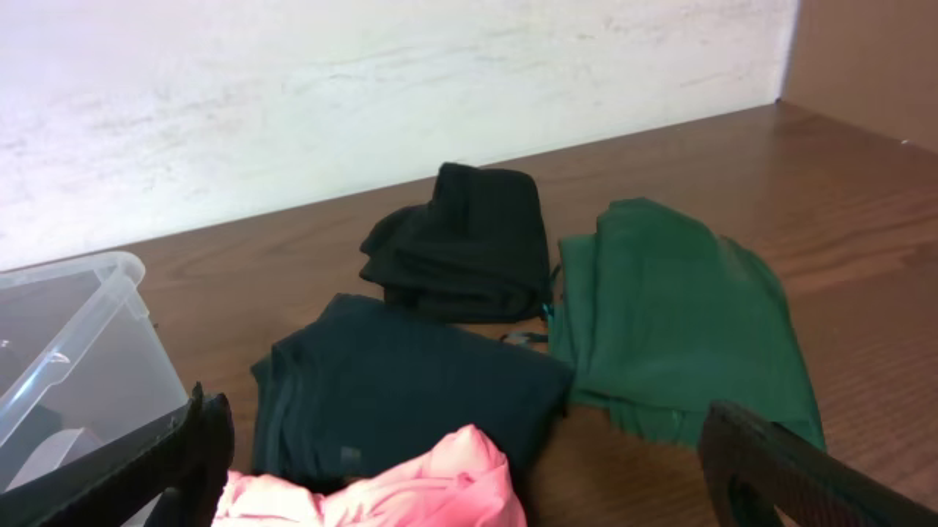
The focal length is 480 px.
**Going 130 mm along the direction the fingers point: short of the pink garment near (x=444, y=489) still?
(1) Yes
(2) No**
(2) No

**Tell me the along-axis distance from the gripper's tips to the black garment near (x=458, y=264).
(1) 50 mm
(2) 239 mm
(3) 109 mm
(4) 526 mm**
(2) 239 mm

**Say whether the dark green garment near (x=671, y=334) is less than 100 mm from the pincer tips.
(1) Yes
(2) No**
(2) No

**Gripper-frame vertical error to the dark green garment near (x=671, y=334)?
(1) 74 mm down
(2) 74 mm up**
(1) 74 mm down

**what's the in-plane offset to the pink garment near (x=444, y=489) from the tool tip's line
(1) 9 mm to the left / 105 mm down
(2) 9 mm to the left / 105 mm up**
(1) 9 mm to the left / 105 mm down

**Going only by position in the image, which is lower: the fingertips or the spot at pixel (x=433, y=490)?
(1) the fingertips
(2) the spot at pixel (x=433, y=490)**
(2) the spot at pixel (x=433, y=490)

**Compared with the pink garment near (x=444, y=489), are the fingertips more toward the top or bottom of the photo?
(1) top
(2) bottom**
(1) top

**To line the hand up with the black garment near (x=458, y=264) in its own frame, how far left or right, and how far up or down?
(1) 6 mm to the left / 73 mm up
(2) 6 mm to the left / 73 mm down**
(2) 6 mm to the left / 73 mm down

